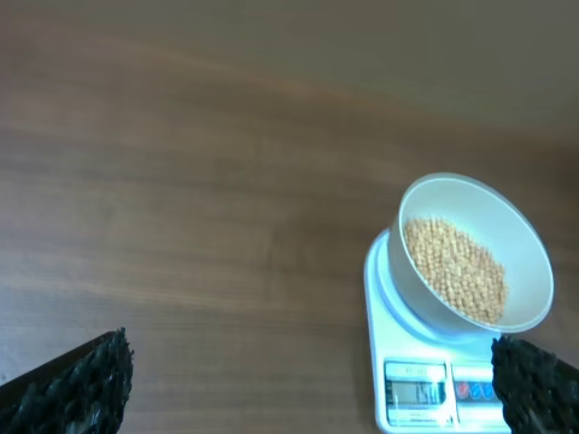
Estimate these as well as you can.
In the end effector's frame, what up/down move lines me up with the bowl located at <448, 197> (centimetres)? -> Down 9 centimetres.
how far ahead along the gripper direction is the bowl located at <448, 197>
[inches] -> ~13 inches.
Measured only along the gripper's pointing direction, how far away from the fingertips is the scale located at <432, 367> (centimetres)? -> ~20 centimetres.
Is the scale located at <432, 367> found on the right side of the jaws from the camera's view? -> Yes.
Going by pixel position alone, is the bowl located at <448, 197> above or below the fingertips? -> Above.
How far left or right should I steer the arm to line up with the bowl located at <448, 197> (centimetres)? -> Right 14 centimetres.
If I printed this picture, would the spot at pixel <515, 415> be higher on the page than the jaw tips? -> No.
